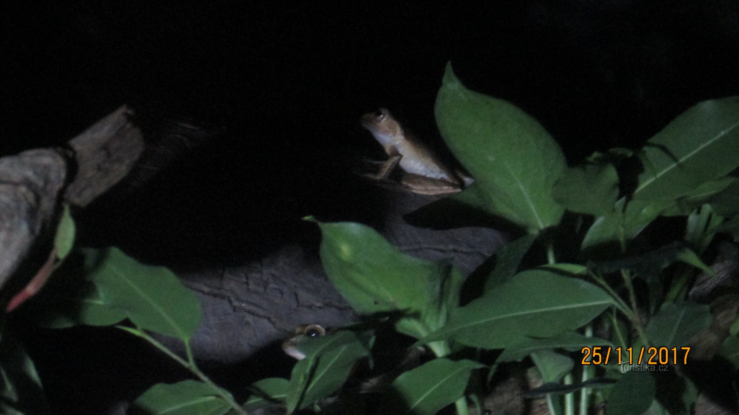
estimated depth of the broad green leaf at 525,311: 506 mm
the plant stem at 634,307 distance from lens: 502 mm
the broad green leaf at 525,311 length: 131 mm
